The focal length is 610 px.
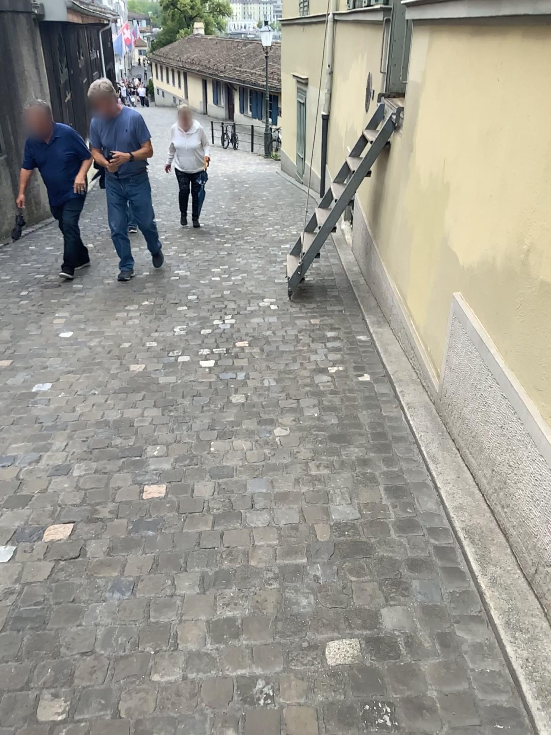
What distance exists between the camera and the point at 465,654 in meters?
1.66

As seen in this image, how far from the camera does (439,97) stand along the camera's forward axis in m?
3.11

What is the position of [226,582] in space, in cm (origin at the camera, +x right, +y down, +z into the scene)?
(-15, 72, 196)

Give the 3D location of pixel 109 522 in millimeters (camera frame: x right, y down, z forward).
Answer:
(-616, 607, 2268)

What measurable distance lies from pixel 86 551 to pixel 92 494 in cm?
37

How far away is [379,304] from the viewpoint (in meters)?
4.55

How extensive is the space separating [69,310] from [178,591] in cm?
347

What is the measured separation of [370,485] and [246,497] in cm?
50

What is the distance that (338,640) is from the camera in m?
1.72

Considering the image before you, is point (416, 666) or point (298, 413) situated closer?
point (416, 666)

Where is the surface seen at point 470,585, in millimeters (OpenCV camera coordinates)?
(609, 701, 1888)

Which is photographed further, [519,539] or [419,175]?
[419,175]

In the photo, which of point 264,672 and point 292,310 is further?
point 292,310

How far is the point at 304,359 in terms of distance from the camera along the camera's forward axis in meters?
3.77

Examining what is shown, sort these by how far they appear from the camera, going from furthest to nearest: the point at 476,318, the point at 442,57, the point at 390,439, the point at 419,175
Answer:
the point at 419,175
the point at 442,57
the point at 390,439
the point at 476,318

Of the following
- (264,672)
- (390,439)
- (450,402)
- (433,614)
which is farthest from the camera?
(390,439)

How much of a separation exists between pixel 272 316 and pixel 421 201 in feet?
5.05

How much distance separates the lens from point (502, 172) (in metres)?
2.14

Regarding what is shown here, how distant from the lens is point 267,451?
2729 millimetres

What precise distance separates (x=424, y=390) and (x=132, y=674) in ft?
6.53

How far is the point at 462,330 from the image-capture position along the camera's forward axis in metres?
2.52

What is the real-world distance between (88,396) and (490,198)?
2249 mm

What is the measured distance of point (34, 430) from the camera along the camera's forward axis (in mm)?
2975
